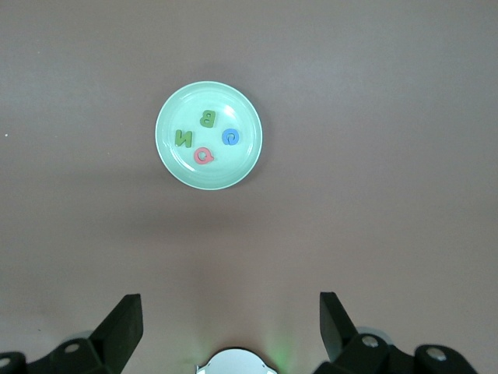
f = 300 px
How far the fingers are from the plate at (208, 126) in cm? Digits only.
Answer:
44.9
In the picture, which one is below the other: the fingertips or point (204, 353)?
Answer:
point (204, 353)
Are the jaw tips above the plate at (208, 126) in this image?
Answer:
no
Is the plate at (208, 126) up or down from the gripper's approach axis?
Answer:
up
